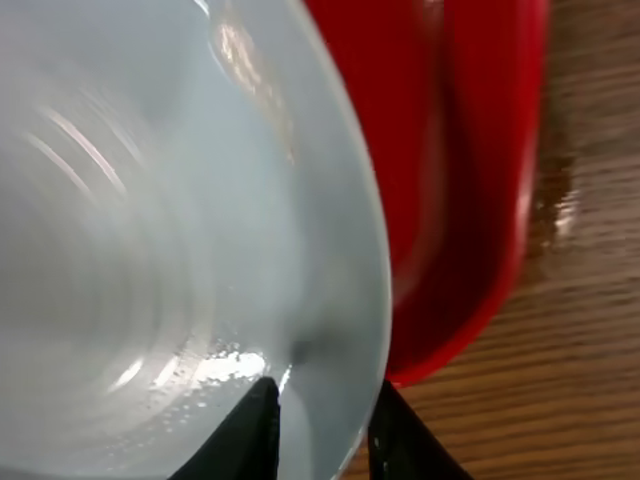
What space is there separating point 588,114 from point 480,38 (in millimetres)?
30

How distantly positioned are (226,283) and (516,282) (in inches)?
2.84

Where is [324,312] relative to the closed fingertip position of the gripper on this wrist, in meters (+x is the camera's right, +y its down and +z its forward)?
(0.001, -0.017, 0.007)

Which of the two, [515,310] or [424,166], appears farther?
[515,310]

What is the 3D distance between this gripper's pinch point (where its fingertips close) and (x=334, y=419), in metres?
0.016

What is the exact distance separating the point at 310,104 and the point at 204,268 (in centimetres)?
4.5

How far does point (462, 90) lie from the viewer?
0.264 feet

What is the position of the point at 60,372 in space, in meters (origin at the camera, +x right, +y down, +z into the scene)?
(-0.069, 0.035, 0.114)

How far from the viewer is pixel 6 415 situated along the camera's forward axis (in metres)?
0.120

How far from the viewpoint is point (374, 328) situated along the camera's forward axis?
0.101 metres

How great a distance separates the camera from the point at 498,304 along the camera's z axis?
93 millimetres

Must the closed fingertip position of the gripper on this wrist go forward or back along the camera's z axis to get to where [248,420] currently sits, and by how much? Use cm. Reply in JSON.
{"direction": "back", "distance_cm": 2.3}

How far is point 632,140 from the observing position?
8.8cm

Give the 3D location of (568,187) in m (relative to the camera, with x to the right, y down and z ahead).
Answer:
(0.055, -0.012, 0.094)

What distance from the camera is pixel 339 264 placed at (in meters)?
0.098

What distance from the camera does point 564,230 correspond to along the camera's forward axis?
0.100m

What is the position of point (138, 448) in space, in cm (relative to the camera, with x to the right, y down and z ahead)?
(-5.2, 6.0, 12.4)

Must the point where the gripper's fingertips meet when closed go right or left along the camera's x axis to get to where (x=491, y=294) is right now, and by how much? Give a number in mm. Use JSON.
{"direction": "right", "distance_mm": 36}

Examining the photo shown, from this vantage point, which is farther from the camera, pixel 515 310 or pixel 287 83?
pixel 515 310

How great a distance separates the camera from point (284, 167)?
0.297 ft

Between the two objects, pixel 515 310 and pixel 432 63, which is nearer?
pixel 432 63

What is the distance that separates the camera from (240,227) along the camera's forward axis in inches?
3.83

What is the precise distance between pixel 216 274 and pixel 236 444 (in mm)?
46

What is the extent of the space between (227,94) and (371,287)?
5.2cm
